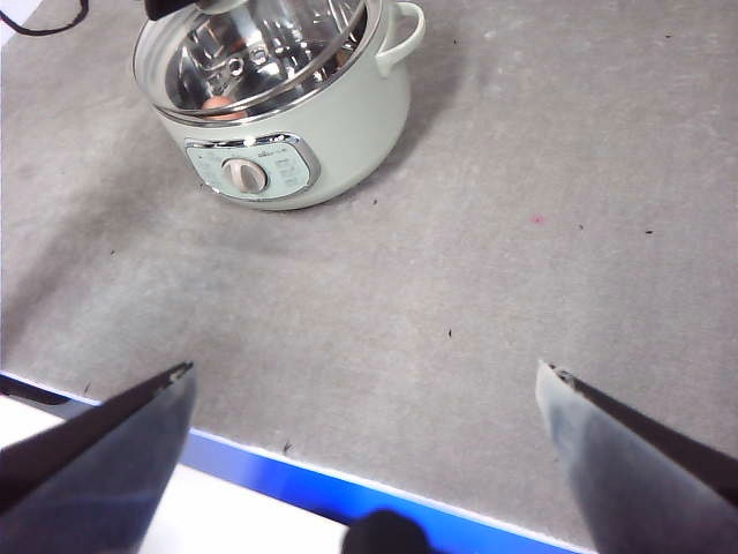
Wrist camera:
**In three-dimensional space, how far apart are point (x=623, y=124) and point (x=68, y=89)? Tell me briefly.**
approx 742 mm

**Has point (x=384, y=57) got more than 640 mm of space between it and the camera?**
nope

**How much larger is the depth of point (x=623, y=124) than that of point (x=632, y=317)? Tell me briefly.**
The gap is 92 mm.

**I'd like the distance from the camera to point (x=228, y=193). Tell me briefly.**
Looks like 490 mm.

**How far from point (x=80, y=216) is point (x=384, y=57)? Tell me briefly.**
Somewhere around 412 mm.

